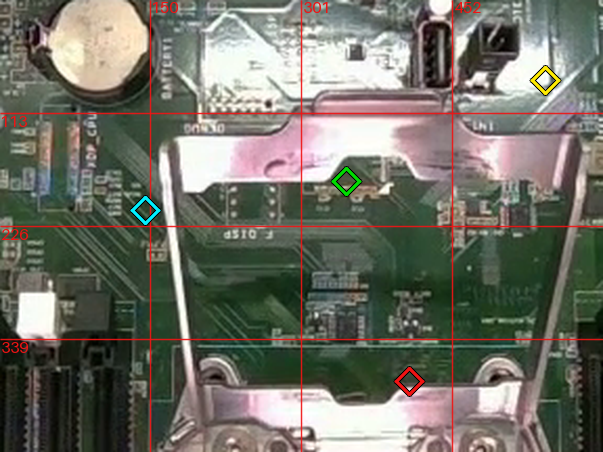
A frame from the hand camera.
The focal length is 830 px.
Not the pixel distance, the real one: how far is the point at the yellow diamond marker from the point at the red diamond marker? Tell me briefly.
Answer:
6.7 cm or so.
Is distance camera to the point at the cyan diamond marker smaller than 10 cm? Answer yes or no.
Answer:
no
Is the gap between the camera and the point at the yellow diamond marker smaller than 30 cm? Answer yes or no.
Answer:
yes
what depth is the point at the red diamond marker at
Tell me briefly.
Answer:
16.0 cm or so.
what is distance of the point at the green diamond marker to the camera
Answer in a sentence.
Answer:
The camera is 16.6 cm from the point at the green diamond marker.
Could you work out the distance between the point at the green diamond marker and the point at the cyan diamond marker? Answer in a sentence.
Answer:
The distance is about 4.0 cm.
